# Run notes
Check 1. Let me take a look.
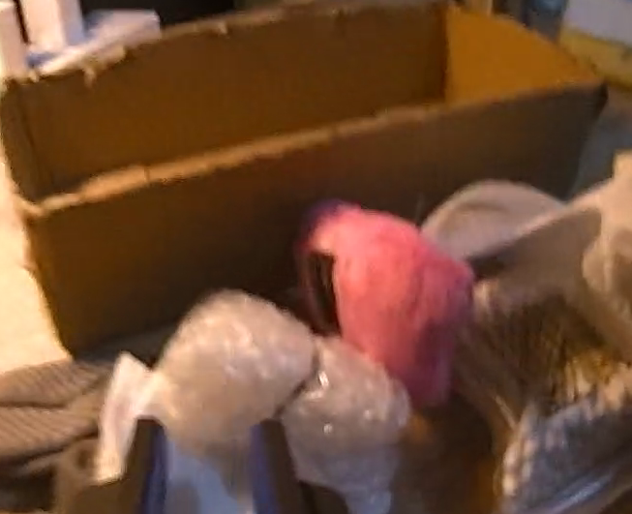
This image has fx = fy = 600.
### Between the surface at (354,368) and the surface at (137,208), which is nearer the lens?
surface at (354,368)

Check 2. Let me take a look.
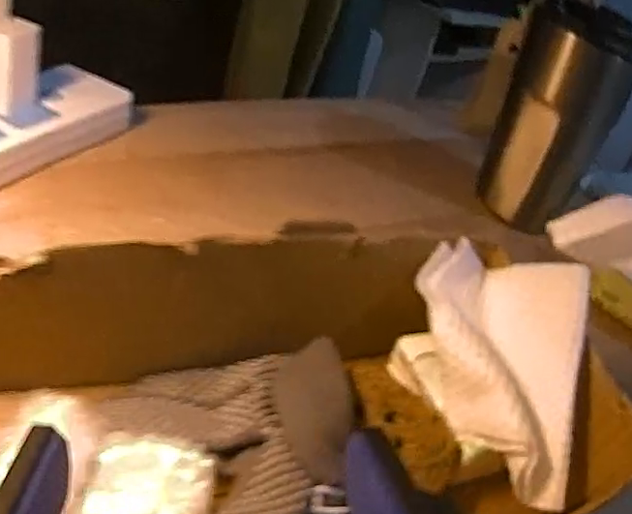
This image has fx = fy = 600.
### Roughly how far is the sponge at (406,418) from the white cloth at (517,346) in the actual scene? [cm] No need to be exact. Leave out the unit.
6

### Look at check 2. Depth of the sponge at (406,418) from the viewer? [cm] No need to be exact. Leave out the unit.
21

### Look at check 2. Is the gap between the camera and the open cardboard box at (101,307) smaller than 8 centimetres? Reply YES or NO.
NO.

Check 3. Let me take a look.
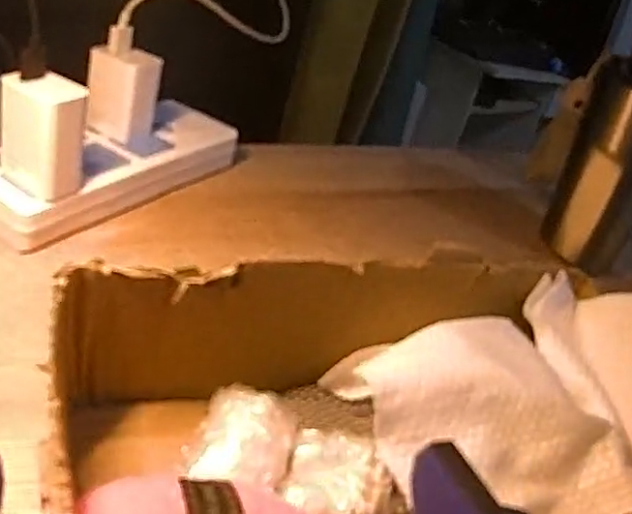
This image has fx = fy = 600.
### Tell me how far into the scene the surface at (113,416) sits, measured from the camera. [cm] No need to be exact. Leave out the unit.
21

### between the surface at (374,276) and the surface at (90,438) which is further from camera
surface at (374,276)

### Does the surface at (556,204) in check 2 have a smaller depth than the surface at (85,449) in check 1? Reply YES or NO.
NO.

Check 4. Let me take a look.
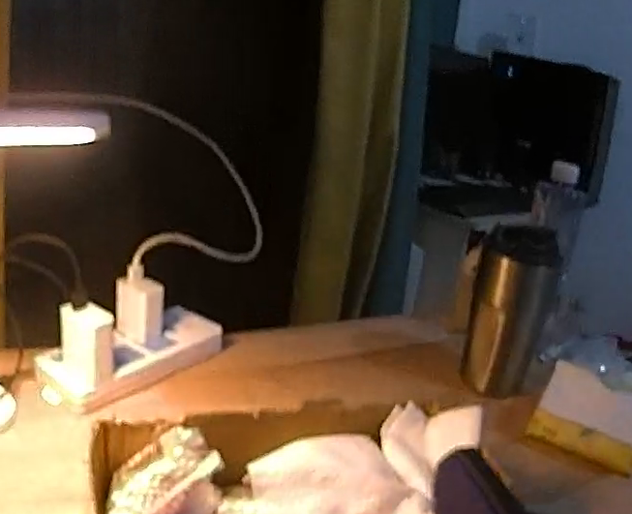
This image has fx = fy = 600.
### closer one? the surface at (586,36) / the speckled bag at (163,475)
speckled bag at (163,475)

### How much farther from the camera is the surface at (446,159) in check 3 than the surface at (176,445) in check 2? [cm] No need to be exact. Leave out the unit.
40

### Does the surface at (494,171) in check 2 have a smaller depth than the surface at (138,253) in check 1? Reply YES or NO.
NO.

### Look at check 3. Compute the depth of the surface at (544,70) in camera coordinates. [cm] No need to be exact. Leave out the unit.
137

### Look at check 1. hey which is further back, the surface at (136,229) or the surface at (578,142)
surface at (578,142)

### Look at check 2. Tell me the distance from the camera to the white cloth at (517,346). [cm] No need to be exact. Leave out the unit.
24

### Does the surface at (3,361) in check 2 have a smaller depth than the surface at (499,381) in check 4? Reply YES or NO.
YES.

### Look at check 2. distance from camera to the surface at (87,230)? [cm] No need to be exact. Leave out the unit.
30

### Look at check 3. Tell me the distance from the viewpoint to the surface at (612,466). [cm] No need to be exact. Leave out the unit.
20

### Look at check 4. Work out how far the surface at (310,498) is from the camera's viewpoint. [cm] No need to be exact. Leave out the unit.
35

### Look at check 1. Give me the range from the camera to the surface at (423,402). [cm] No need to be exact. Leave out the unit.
16

